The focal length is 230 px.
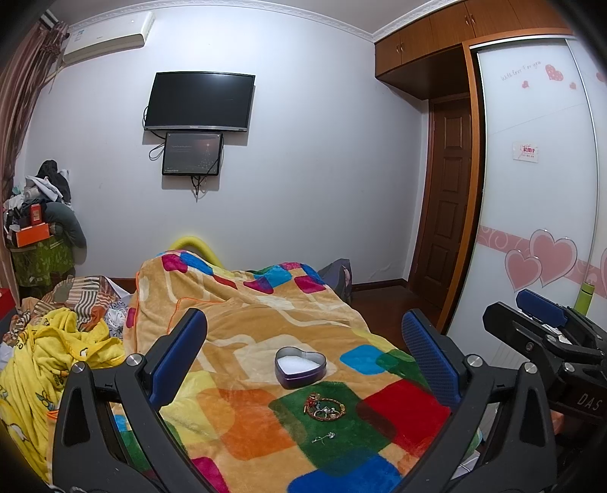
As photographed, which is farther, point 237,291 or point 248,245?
point 248,245

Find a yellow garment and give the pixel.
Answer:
(49, 353)

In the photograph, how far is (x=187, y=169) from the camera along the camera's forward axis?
4.313 feet

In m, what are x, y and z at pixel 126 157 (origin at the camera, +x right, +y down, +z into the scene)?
(-1.224, -0.598, 1.178)

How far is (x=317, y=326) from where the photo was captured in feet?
1.89

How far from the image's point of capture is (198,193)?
57.25 inches

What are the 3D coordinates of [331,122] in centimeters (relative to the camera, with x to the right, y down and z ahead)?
(21.4, -96.5, 165.3)

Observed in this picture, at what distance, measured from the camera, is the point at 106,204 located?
46.93 inches

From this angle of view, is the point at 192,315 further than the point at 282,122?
No

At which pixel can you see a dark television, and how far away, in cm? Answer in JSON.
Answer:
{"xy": [200, 101], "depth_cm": 121.5}

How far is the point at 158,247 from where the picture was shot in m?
1.43

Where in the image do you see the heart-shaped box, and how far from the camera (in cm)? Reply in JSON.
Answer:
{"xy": [301, 367], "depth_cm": 40.3}

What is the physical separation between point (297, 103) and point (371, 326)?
5.781ft

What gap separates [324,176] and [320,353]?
152.4 cm

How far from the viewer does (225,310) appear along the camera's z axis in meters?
0.58

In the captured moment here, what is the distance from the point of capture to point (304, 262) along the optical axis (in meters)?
1.88

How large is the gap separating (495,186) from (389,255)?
55.53 inches

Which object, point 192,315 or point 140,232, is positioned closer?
point 192,315

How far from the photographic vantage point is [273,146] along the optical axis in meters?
1.56

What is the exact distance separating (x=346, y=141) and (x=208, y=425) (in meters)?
1.92

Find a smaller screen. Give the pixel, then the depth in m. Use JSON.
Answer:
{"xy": [192, 153], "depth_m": 1.299}

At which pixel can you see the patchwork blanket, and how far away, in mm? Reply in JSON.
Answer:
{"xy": [266, 326], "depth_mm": 530}
